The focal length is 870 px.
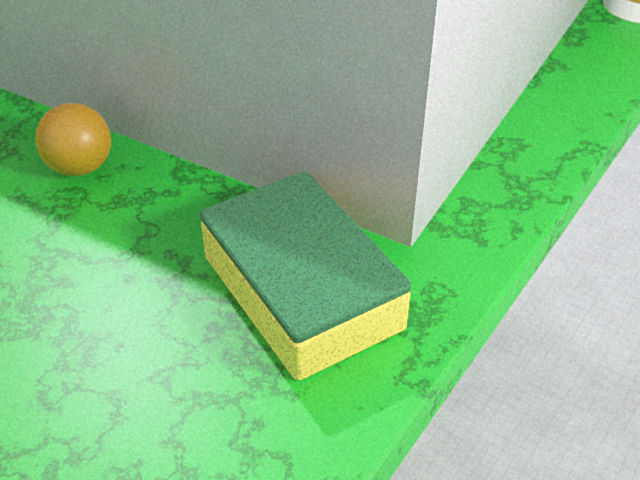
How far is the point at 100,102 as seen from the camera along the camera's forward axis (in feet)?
1.789

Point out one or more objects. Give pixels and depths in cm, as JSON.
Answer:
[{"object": "sponge", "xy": [305, 273], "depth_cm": 42.0}]

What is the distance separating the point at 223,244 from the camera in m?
0.435

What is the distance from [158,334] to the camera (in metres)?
0.436

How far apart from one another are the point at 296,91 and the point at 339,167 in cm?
4.8

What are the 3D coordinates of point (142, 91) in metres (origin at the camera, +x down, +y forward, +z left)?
(-0.088, 0.518, 0.106)

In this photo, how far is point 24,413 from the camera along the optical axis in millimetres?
401

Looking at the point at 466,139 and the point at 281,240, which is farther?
the point at 466,139

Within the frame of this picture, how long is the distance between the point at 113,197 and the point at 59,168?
3.5cm

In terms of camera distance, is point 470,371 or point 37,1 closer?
point 37,1

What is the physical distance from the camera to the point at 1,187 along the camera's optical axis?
1.696 feet

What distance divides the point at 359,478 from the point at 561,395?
1005 millimetres

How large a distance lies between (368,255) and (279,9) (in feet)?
0.420

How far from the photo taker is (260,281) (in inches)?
16.36

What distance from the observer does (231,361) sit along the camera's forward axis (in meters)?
0.424

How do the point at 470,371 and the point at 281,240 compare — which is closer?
the point at 281,240

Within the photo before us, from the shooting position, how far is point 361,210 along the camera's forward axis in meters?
0.484

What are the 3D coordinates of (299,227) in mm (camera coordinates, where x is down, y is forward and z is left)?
(-6, 443, 10)
